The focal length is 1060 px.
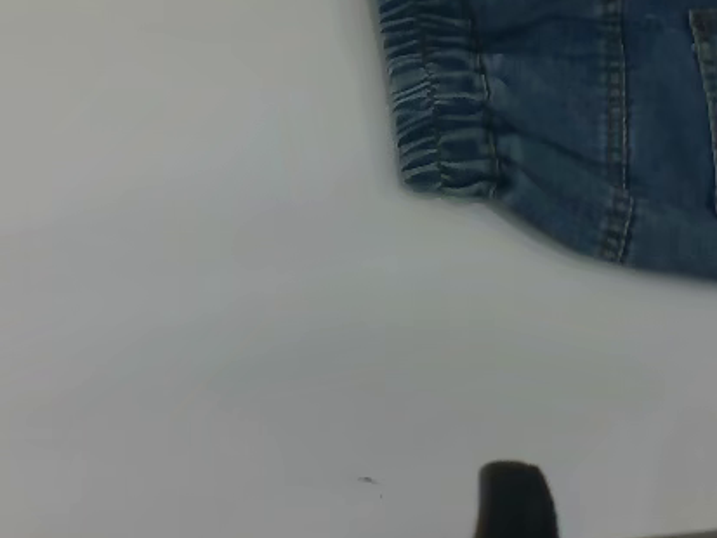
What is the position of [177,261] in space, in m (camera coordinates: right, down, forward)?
(-0.067, -0.003, 0.397)

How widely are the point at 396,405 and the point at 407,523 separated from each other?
41mm

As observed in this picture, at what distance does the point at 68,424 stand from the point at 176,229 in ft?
0.27

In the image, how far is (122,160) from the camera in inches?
16.56

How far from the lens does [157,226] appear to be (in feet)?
1.33

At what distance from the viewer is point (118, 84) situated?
1.439ft

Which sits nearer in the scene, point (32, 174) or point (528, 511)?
point (528, 511)

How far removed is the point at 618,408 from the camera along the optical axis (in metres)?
0.36

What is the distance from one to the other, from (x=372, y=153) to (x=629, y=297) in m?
0.11

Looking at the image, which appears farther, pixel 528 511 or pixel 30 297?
pixel 30 297

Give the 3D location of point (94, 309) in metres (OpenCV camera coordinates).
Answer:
(-0.095, 0.015, 0.390)

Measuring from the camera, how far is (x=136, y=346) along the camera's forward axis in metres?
0.38

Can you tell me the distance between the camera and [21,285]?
396 mm

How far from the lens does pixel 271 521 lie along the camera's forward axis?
346mm

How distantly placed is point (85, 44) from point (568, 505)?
270 mm

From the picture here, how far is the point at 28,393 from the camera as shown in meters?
0.38

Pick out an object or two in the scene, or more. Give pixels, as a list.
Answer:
- waistband (438,92)
